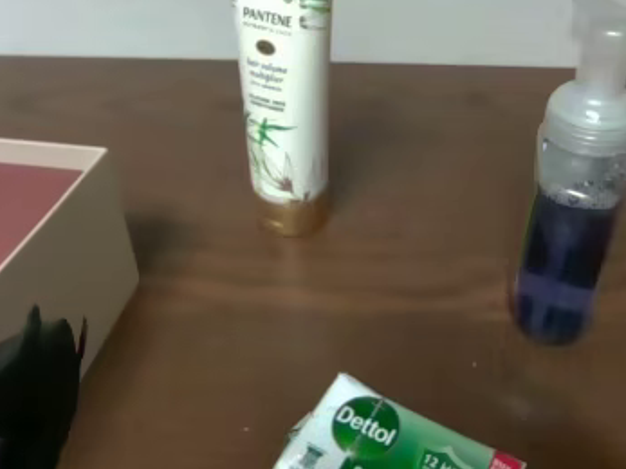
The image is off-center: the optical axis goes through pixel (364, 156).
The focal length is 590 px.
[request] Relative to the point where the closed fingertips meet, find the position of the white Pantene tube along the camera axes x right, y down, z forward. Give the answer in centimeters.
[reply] [-4.5, -9.3, 22.2]
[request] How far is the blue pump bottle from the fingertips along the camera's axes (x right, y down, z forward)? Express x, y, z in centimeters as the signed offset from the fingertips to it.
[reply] [9.4, -2.1, 16.3]
